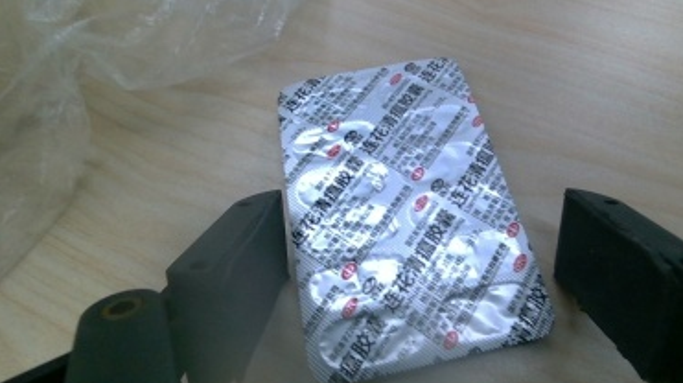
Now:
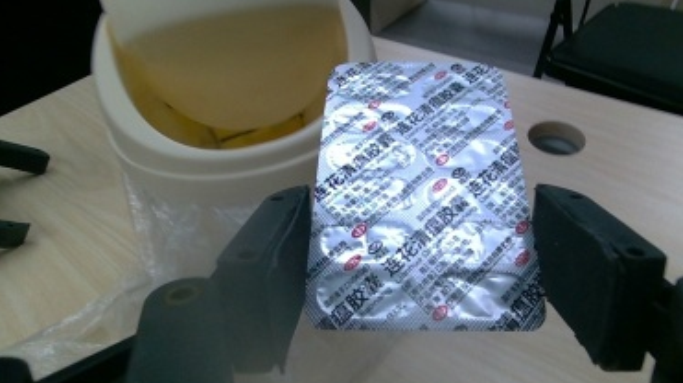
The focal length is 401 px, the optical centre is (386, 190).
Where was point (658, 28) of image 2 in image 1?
out of view
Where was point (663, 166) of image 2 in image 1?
out of view
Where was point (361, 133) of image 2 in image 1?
moved
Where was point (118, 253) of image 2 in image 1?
out of view
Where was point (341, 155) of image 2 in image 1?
moved
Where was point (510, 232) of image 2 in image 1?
moved
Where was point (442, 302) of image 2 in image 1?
moved
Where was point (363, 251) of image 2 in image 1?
moved
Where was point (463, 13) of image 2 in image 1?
out of view
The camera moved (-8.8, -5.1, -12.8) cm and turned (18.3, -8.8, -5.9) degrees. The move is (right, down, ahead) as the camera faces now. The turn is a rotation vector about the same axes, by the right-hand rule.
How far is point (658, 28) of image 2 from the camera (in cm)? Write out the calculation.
Same point in image 1: out of view, so can't triangulate
Depth ≈ 95.3 cm
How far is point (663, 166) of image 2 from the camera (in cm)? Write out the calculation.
Same point in image 1: out of view, so can't triangulate
Depth ≈ 32.6 cm
